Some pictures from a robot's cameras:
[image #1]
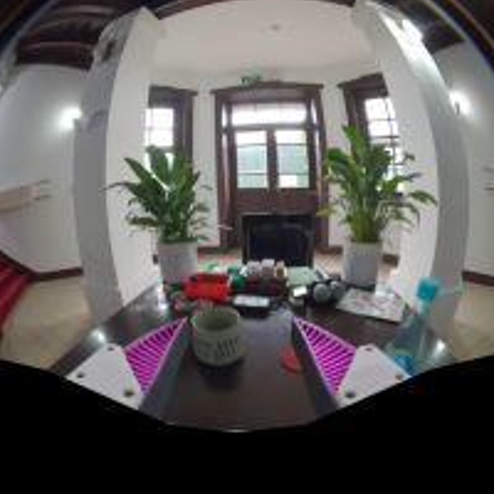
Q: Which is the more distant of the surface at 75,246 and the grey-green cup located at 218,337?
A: The surface at 75,246
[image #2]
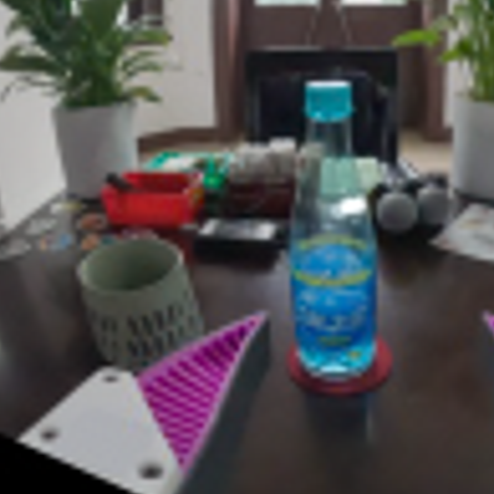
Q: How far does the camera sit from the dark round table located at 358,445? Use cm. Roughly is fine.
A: Approx. 30cm
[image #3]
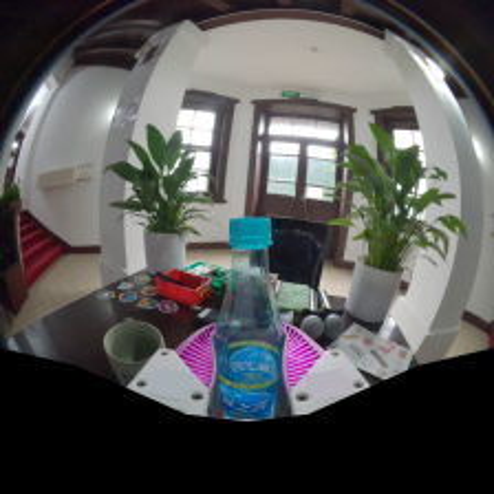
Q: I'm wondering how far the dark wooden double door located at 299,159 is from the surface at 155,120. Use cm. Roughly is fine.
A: Approx. 361cm
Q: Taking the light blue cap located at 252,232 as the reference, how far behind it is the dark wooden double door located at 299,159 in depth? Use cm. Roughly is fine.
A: Approx. 400cm
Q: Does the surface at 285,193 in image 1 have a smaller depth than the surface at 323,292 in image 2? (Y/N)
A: N
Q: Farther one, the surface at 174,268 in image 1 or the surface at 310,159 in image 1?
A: The surface at 310,159 in image 1
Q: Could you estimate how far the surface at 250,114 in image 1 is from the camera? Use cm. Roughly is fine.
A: Approx. 451cm
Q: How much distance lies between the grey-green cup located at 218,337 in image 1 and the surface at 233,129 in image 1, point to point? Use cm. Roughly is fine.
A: Approx. 523cm
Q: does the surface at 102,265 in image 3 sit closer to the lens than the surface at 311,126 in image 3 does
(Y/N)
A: Y
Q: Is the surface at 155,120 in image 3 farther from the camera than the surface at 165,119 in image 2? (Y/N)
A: N
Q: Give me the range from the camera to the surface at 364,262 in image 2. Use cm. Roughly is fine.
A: Approx. 30cm
